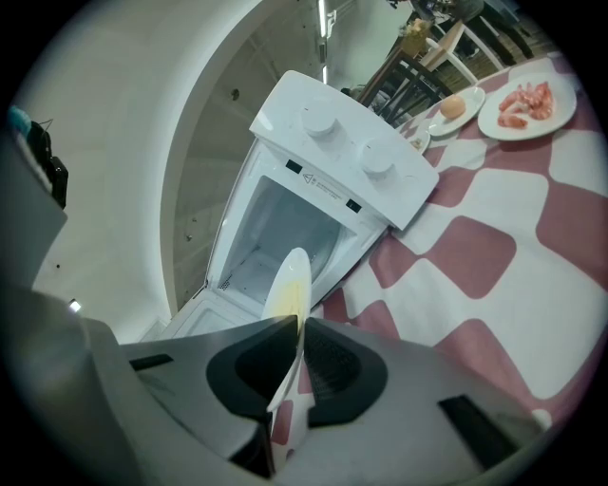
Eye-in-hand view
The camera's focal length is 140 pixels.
Operator: Please determine how far apart the surface at 277,162 and the surface at 390,270 are.
Robot: about 0.205 m
Operator: Depth comparison between the surface at 385,309 and the surface at 277,162: which is farther?
Robot: the surface at 277,162
Operator: How far is the surface at 346,125 from me, looking through this camera?
Robot: about 0.125 m
Operator: What distance separates the surface at 390,270 from the camera?
Robot: about 0.163 m
Operator: camera to the surface at 331,312 distance pls
Robot: about 0.228 m
Operator: I need to know which of the surface at 354,236 and the surface at 296,323 is farther from the camera.
Robot: the surface at 354,236
Operator: Next, the distance between the surface at 354,236 and the surface at 385,309.
Robot: about 0.112 m
